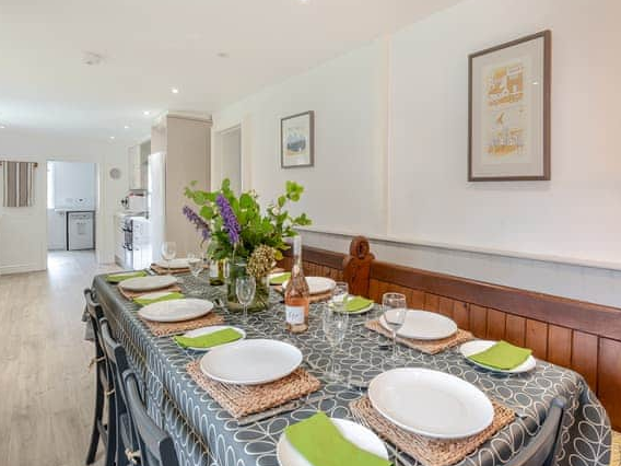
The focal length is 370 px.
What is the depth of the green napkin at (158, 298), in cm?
162.8
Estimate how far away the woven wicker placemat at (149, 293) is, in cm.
178.1
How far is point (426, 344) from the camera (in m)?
1.216
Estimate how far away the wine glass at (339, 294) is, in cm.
113.8
